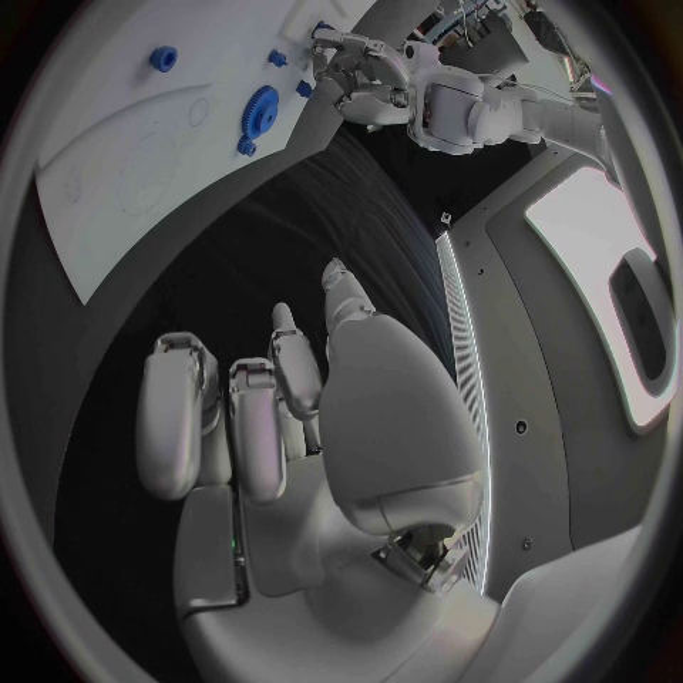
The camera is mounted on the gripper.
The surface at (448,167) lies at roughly 221 centimeters from the camera.
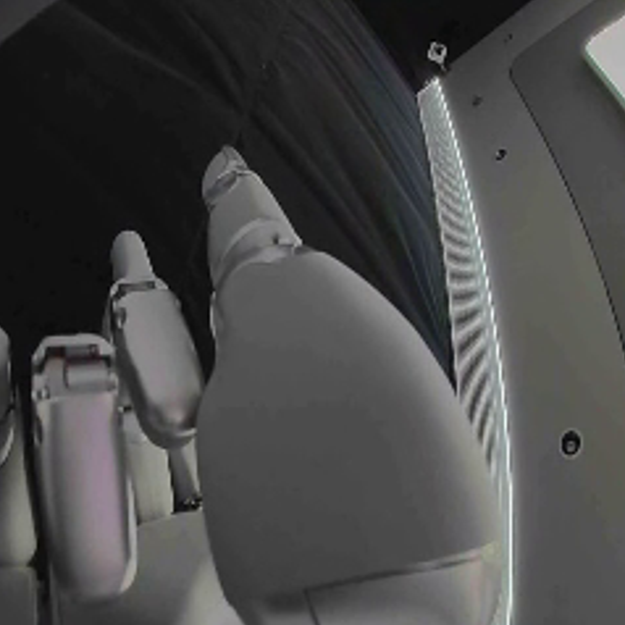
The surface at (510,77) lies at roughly 238 centimeters from the camera.
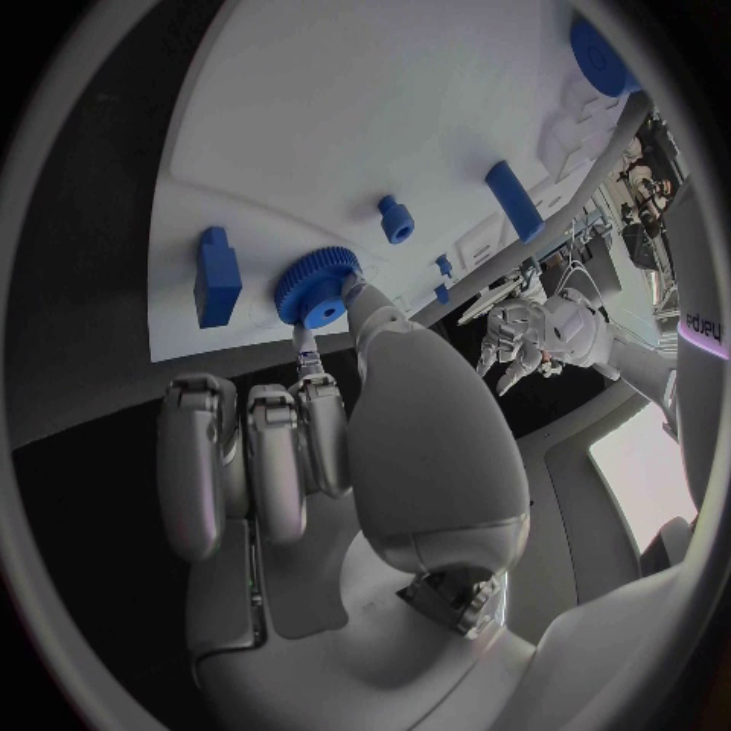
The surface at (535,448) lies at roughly 222 centimeters from the camera.
